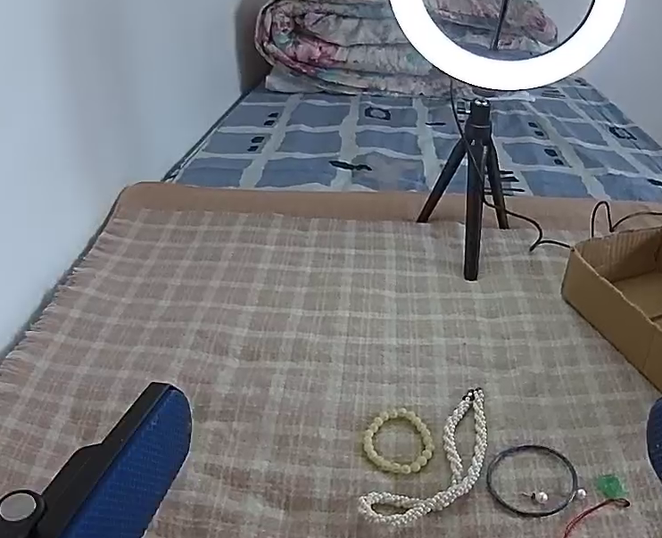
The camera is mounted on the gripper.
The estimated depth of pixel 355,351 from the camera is 0.511 m.
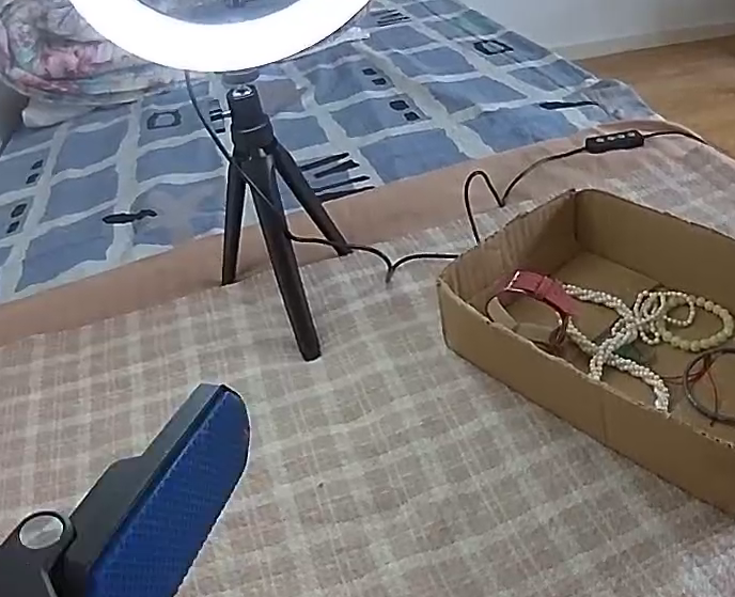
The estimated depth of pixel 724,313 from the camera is 0.433 m.
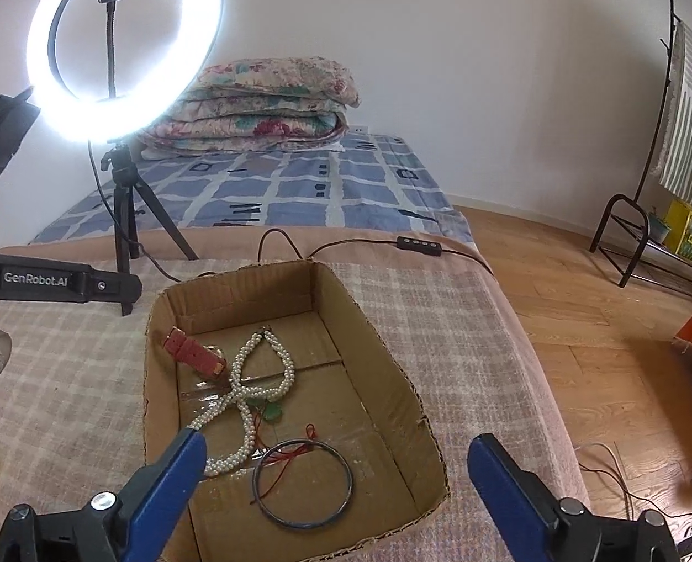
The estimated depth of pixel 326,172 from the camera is 0.852 m.
